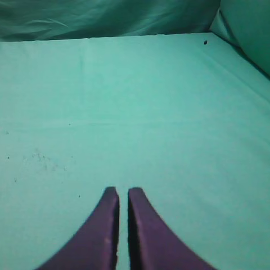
- Say which is nearer to the lens: point 148,117 or the curtain at 262,39.
[A] point 148,117
[B] the curtain at 262,39
- A
- What's the range from the camera to point 29,37?
[A] 315 millimetres
[B] 687 millimetres
[C] 144 millimetres
[D] 1498 millimetres
- B
- what depth is point 73,182 at
[A] 195 millimetres
[B] 313 millimetres
[C] 122 millimetres
[D] 76 millimetres
- B
- 200 millimetres — is point 6,139 closer than that to the camera?
[A] No
[B] Yes
- A
- Give me the range from the camera to point 164,93.
[A] 455 millimetres
[B] 951 millimetres
[C] 1985 millimetres
- A
